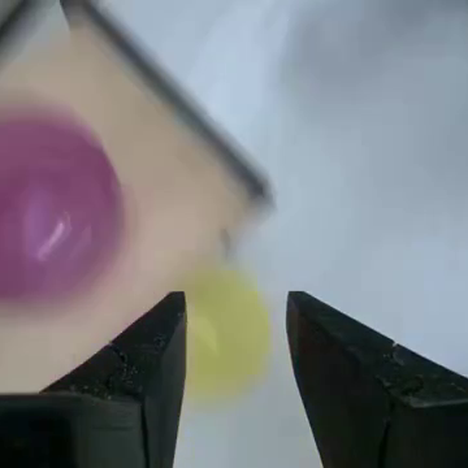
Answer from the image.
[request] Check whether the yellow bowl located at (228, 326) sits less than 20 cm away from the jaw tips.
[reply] no
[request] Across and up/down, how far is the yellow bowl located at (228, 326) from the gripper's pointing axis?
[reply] right by 2.2 cm / down by 20.4 cm
